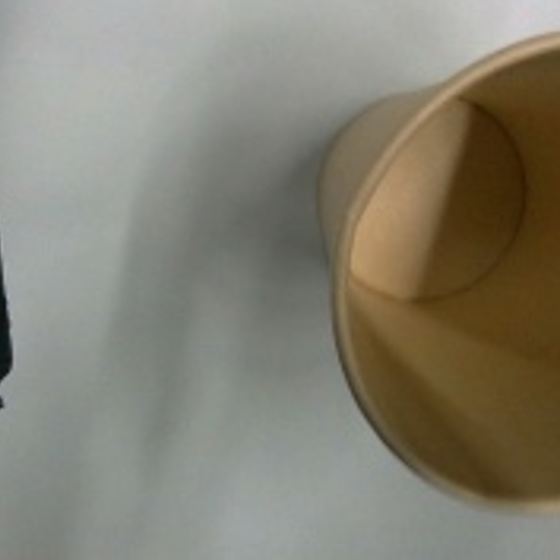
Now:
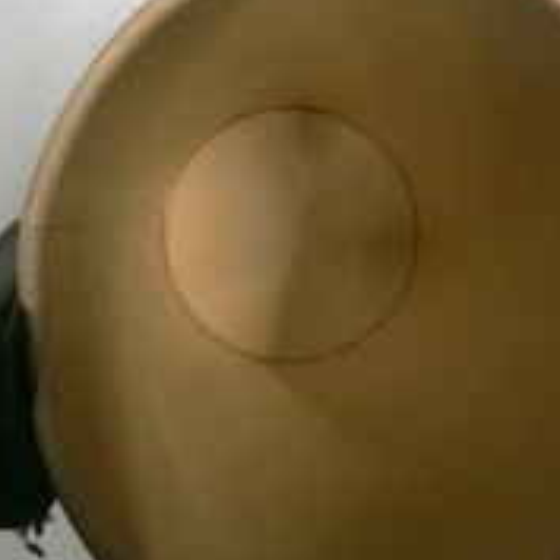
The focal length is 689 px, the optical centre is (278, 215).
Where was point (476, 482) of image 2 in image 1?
out of view
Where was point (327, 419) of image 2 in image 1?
[429, 331]
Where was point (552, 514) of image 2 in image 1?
out of view
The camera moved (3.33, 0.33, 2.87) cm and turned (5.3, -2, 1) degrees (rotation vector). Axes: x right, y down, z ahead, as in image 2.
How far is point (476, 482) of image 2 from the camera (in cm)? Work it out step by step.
In image 1: out of view, so can't triangulate
Depth ≈ 8.8 cm
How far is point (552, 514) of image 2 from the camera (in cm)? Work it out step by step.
In image 1: out of view, so can't triangulate
Depth ≈ 7.8 cm
